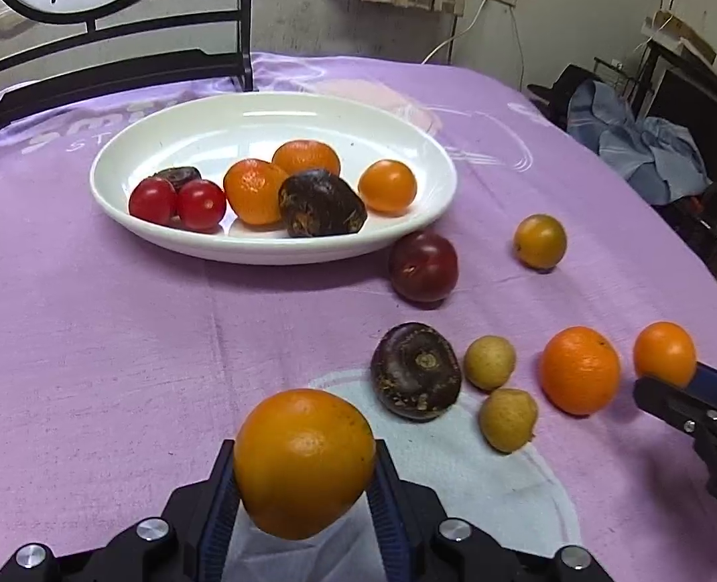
**Question:** From the viewpoint of this shot, is the spot at pixel [486, 59] under 200cm away? Answer in JSON.
**Answer:** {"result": true}

**Question:** Estimate depth: the spot at pixel [547, 230]. I need it in cm. Answer in JSON.
**Answer:** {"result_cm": 25.9}

**Question:** distance from camera to the spot at pixel [372, 538] (cm)? Answer in JSON.
**Answer:** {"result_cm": 13.4}

